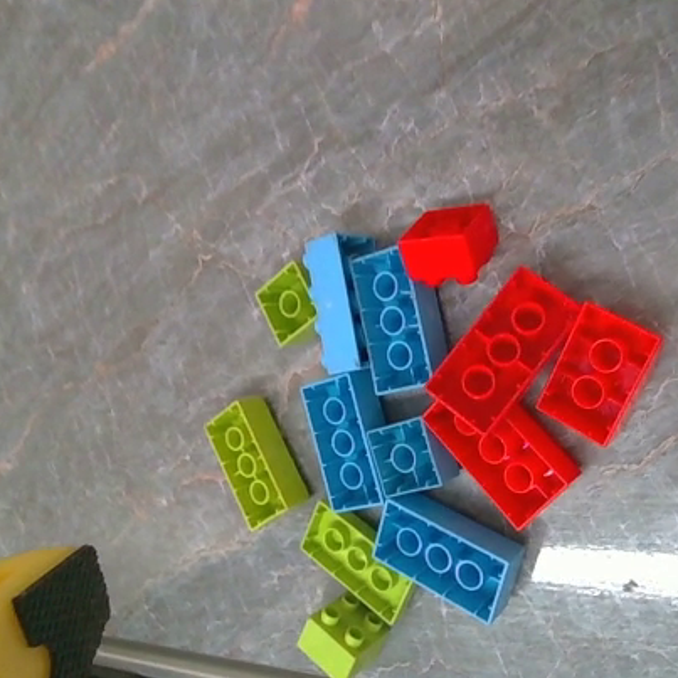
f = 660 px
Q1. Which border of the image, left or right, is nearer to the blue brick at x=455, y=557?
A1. right

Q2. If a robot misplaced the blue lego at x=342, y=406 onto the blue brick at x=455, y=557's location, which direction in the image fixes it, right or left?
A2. left

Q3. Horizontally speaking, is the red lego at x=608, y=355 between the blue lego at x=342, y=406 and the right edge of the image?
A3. yes

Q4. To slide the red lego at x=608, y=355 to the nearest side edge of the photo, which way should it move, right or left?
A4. right

